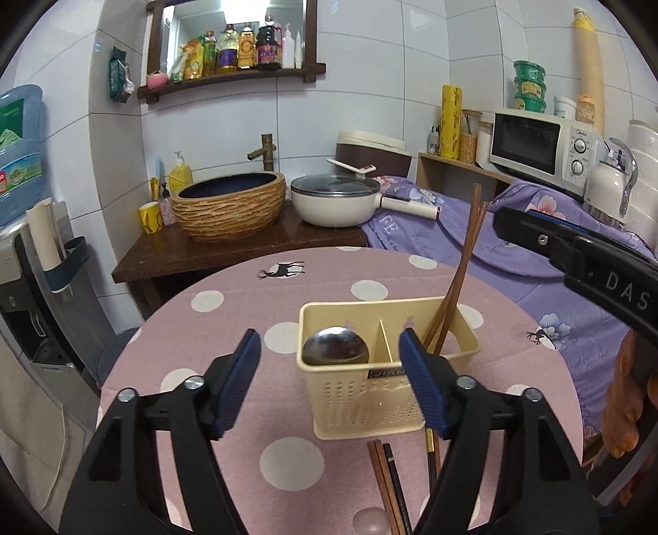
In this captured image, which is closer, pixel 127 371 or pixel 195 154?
pixel 127 371

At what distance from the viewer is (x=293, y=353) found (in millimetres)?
357

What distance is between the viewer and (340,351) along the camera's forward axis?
0.17m

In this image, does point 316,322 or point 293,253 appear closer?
point 316,322

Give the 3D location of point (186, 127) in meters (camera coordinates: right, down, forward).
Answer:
(-0.575, -0.559, 0.795)

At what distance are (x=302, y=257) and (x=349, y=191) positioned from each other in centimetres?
23.3

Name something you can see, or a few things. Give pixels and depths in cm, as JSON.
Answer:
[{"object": "woven basin", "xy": [230, 210], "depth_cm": 61.9}, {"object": "white pan", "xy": [335, 204], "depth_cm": 68.0}, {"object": "cream slotted utensil basket", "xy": [370, 405], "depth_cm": 19.5}, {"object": "pink dotted round table", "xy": [230, 329], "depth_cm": 39.4}, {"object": "steel spoon", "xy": [335, 352], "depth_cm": 16.5}]

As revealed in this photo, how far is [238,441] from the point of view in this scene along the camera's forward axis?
230 millimetres

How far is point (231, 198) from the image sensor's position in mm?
604

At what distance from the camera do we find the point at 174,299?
1.498 feet

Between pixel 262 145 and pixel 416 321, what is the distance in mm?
881

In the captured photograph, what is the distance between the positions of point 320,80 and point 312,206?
2.072ft

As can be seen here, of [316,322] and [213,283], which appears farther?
[213,283]

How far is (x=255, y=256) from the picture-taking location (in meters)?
0.66

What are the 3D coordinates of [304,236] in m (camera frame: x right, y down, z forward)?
(-0.069, -0.081, 0.710)

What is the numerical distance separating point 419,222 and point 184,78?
98.6 centimetres

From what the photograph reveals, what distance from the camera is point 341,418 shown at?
0.21 meters

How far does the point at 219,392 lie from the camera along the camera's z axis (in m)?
0.07
